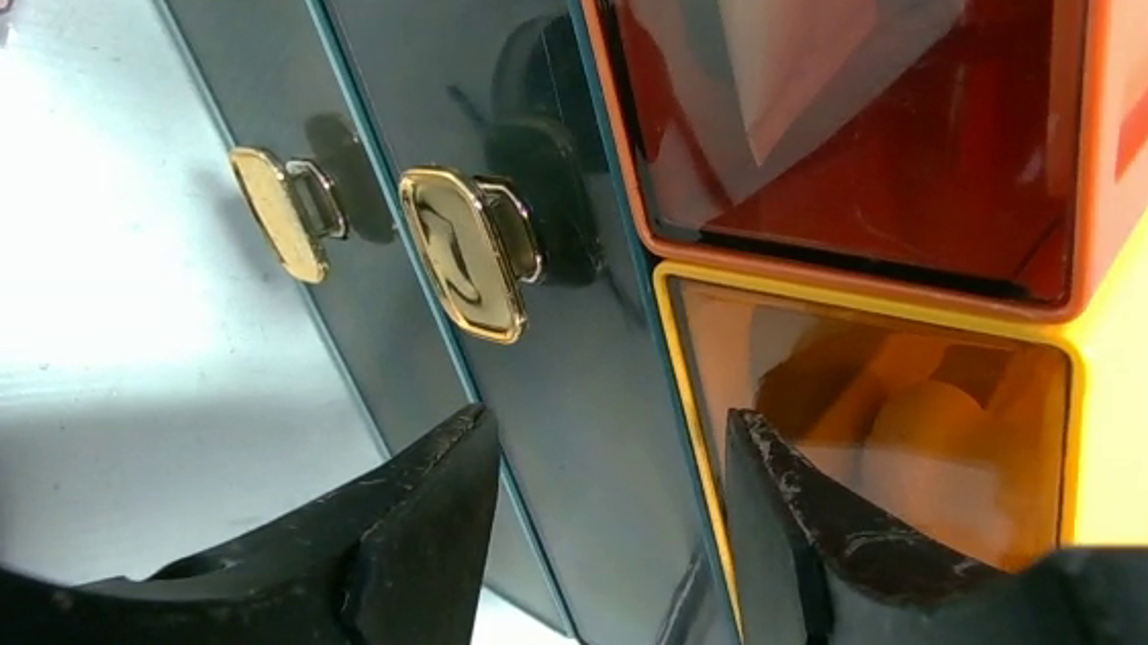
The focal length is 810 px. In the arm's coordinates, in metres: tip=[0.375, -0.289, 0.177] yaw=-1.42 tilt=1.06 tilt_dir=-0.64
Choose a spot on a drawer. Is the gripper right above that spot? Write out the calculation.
Drawer: at (910, 68)
Where the gripper would land: (217, 319)
Offset right in the picture: about -0.010 m (measured parallel to the ground, though from here the point appears right of the landing spot)
Offset up in the picture: about 0.059 m
Picture right, in the arm's axes = (cos(yaw), sin(yaw)) = (cos(-1.42), sin(-1.42)) = (0.150, -0.989)
Picture up, in the arm's axes = (-sin(yaw), cos(yaw)) = (0.989, 0.150)
Move = offset right * picture right + offset up * picture up = -0.010 * (0.150, -0.989) + 0.059 * (0.989, 0.150) = (0.057, 0.019) m
New position = tip + move = (0.375, -0.289) + (0.057, 0.019) = (0.432, -0.270) m
Length of the move = sqrt(0.057^2 + 0.019^2) = 0.060 m
Lined up (within 0.02 m)? 0.060 >= 0.02, so no
